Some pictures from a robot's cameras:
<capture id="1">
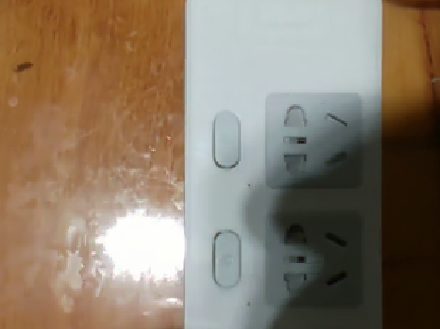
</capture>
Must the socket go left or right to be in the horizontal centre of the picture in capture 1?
Left.
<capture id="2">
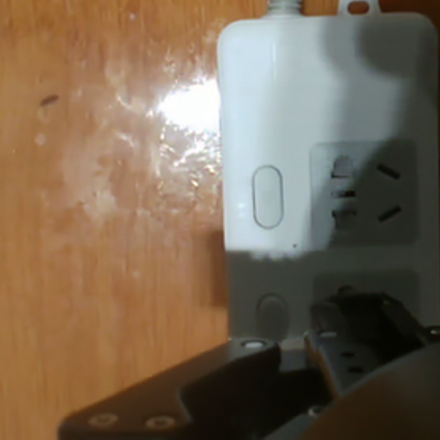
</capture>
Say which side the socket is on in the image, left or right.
Right.
